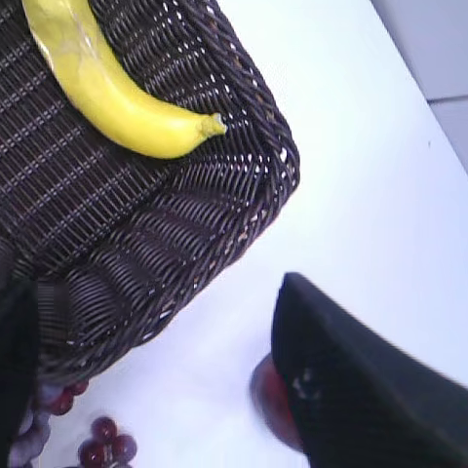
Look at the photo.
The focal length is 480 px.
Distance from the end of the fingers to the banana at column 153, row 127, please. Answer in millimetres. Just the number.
160
